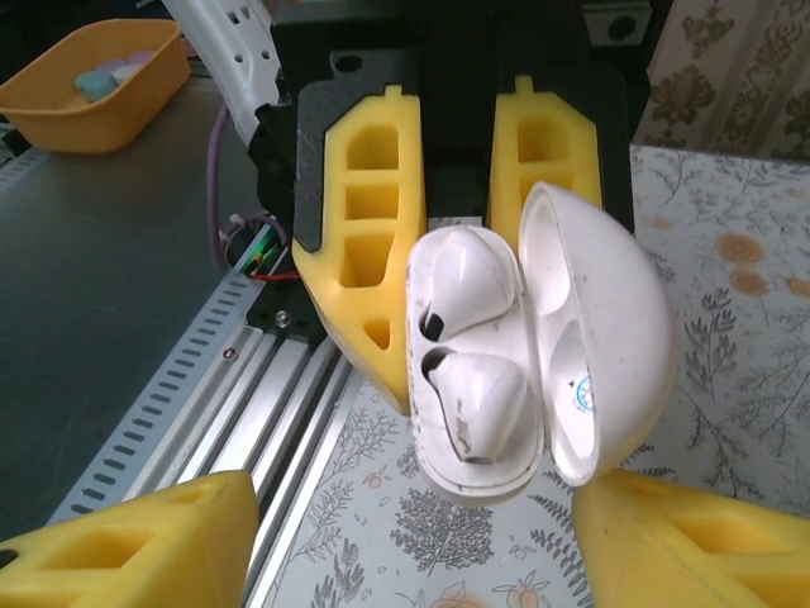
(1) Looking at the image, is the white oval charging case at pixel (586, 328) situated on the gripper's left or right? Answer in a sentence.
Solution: Horizontally, the white oval charging case at pixel (586, 328) is offset from the gripper to the right.
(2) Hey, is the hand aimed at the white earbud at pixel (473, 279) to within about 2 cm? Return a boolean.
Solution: false
